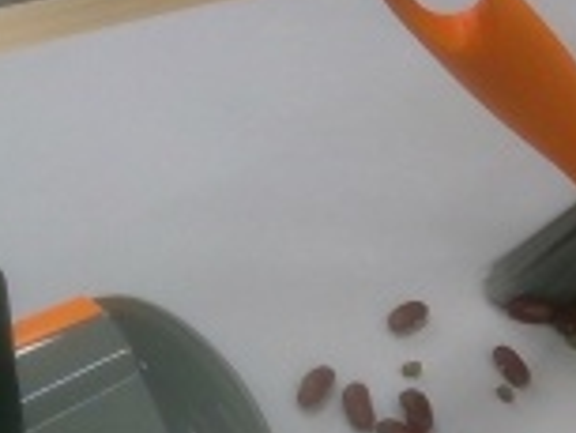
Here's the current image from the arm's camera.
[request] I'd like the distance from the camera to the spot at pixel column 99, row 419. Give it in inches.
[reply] 8.7in.
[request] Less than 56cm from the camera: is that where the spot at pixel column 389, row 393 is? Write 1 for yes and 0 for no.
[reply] 1
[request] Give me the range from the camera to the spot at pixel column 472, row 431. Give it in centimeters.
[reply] 23.2cm.
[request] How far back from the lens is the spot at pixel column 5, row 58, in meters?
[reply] 0.399m.
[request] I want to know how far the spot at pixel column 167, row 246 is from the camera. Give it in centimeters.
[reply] 29.2cm.
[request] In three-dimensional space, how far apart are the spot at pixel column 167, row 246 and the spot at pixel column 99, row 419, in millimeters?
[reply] 84mm.
